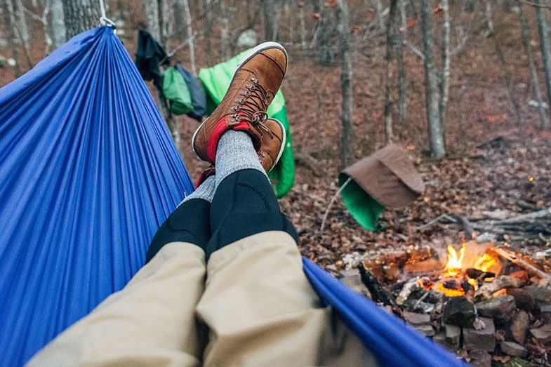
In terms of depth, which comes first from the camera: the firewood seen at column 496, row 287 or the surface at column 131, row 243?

When the firewood seen at column 496, row 287 and the surface at column 131, row 243 are compared by distance to the camera, the closer is the surface at column 131, row 243.

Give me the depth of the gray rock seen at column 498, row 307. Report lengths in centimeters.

The camera is separated from the gray rock seen at column 498, row 307 by 209.3 centimeters.

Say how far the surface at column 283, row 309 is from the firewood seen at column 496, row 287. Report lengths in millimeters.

The surface at column 283, row 309 and the firewood seen at column 496, row 287 sit about 1427 millimeters from each other.

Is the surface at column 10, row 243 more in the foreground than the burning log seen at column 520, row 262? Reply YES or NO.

YES

